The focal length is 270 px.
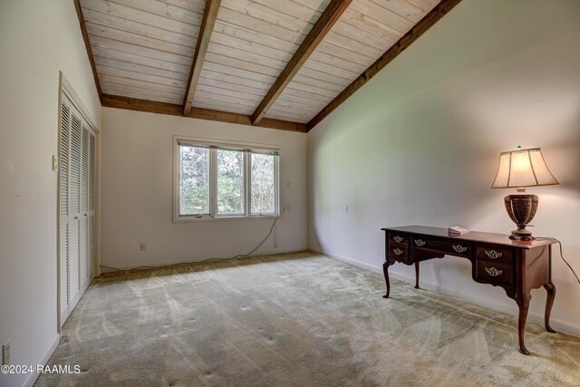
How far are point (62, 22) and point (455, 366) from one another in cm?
370

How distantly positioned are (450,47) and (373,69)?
3.47 feet

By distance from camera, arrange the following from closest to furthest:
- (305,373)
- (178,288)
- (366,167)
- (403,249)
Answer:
(305,373), (403,249), (178,288), (366,167)

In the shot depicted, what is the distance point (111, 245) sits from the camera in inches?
150

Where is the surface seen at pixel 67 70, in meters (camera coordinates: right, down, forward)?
(-1.83, -1.02, 2.25)

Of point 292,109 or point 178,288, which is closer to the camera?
point 178,288

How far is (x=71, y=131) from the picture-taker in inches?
98.5

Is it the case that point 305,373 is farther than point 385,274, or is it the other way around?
point 385,274

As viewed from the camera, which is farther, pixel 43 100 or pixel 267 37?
pixel 267 37

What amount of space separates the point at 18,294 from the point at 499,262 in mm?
3002

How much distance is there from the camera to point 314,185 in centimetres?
514

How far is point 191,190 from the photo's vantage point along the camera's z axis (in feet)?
14.4

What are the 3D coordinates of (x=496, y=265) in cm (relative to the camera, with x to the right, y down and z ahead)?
(151, 52, 200)

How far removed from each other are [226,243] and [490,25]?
4340 mm

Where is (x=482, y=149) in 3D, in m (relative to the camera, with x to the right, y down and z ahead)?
(1.85, -0.42, 2.63)

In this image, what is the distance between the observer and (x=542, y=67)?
7.36ft

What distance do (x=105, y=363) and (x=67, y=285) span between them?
1.05 metres

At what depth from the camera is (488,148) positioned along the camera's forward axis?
259cm

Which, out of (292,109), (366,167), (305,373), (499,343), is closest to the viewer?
(305,373)

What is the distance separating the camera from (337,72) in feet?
12.8

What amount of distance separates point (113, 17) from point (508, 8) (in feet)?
12.2

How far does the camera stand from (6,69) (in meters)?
1.32

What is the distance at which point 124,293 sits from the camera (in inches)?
119
